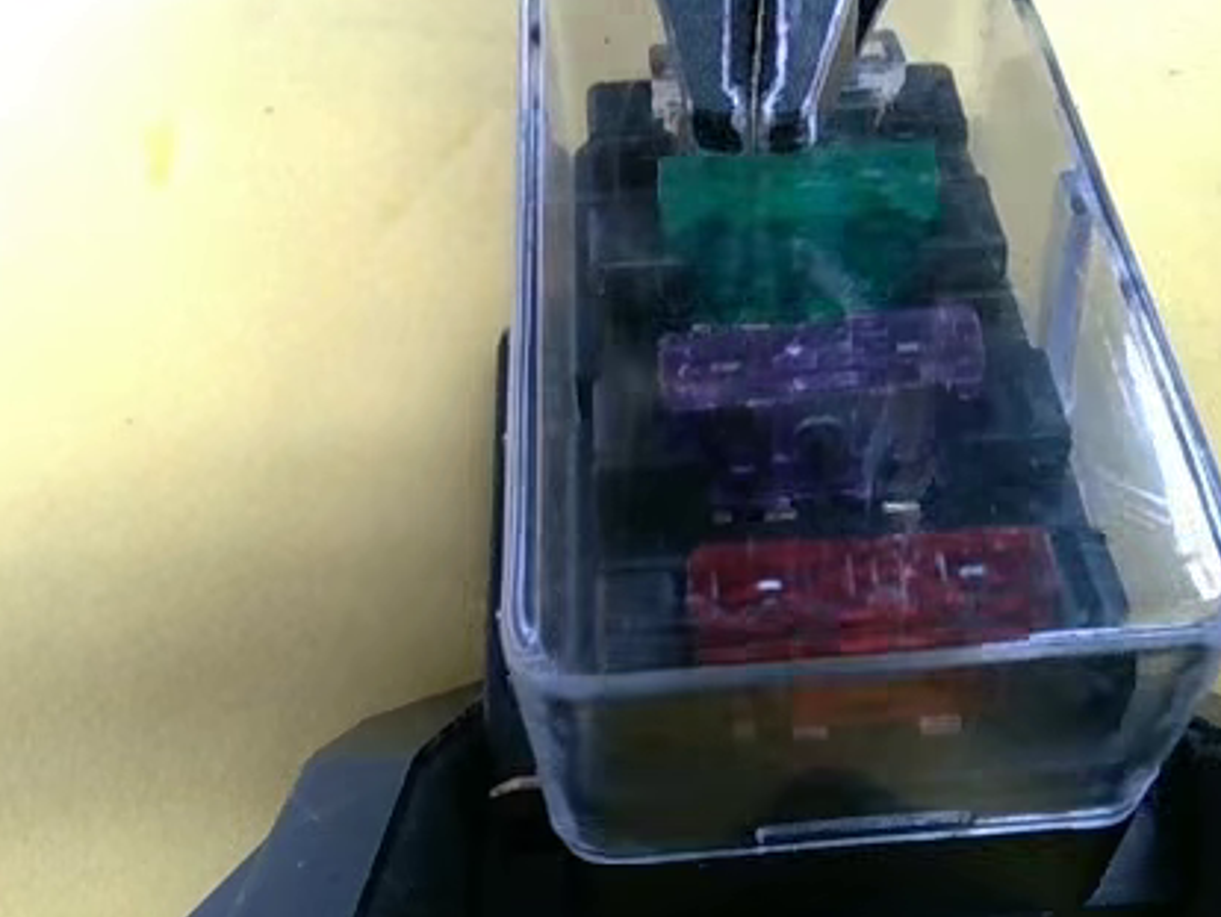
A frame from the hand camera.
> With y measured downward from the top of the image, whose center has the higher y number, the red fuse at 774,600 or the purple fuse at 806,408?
The red fuse
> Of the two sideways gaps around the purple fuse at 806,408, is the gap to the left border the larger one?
Yes
